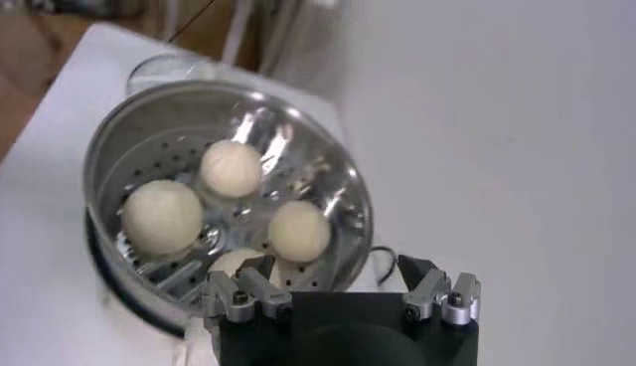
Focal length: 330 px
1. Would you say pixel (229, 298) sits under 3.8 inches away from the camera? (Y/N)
N
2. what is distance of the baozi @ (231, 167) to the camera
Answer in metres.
Roughly 0.379 metres from the viewpoint.
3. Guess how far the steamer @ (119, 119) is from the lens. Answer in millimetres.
It's roughly 316 millimetres from the lens.
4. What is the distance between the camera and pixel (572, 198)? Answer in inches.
Around 13.6 inches.
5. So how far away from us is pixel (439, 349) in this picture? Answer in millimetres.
That's 128 millimetres.
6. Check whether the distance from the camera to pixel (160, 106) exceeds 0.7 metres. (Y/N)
N
